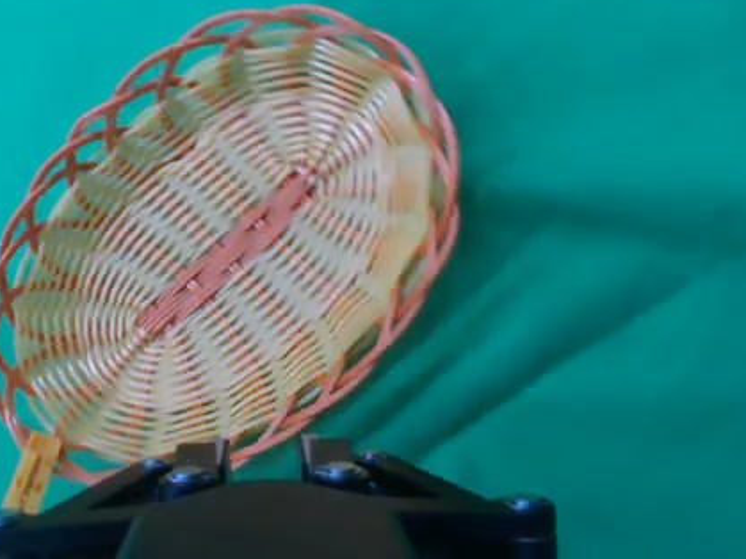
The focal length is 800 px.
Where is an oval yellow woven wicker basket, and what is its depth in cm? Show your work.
Pixel: (227, 246)
Opposite edges: (64, 447), (388, 38)
Apparent size = √((388 - 64)² + (447 - 38)²) = 522 px
Physical size ≈ 21.2 cm
Distance = focal length × physical size / apparent size = 800 × 21.2 / 522 = 32.5 cm
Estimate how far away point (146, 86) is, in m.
0.322
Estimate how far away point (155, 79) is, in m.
0.323
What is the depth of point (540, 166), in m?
0.300
